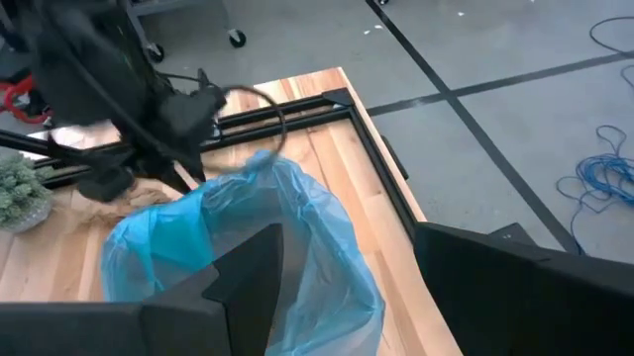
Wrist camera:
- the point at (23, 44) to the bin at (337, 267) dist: 29 centimetres
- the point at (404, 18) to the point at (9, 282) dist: 282 centimetres
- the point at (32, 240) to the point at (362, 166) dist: 62 centimetres
